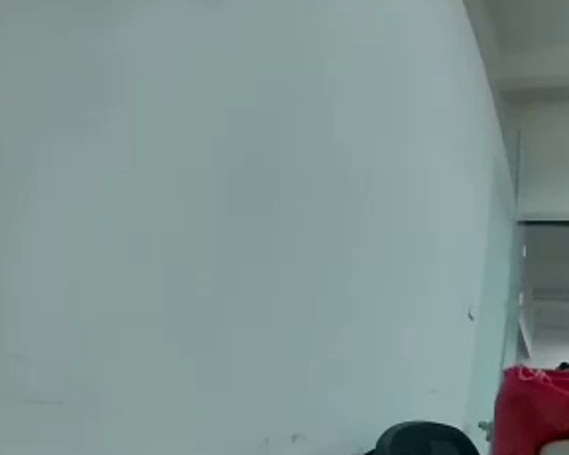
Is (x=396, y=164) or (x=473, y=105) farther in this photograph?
(x=473, y=105)

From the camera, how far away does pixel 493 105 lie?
4.271 ft

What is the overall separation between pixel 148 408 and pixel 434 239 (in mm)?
666

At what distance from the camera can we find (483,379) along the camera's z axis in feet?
3.087

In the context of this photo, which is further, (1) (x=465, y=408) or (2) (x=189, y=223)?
(1) (x=465, y=408)

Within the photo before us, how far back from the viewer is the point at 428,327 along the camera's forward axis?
0.616 m

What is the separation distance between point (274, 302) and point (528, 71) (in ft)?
8.616

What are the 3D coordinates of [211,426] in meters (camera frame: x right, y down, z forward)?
(-0.087, 0.184, 0.267)

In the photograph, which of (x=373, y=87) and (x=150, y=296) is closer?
(x=150, y=296)

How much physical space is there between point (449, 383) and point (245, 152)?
806 millimetres

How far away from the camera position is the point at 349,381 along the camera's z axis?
1.336 ft

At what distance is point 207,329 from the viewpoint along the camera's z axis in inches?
11.50

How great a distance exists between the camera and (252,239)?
344mm

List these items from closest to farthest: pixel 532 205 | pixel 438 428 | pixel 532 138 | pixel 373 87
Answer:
pixel 438 428, pixel 373 87, pixel 532 205, pixel 532 138

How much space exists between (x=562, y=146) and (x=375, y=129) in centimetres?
224.1

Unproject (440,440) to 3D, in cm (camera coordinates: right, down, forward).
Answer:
(22.1, 33.0, 33.8)

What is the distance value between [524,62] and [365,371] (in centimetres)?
266.9

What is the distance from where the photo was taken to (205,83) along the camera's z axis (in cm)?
32.4

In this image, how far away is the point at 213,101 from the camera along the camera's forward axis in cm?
32.9

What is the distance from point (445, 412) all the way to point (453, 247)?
0.510 metres

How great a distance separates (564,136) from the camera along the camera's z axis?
5.573ft

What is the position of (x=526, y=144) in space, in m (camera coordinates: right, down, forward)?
(1.774, -0.806, 1.890)

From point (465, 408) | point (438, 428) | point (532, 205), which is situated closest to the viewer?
point (438, 428)
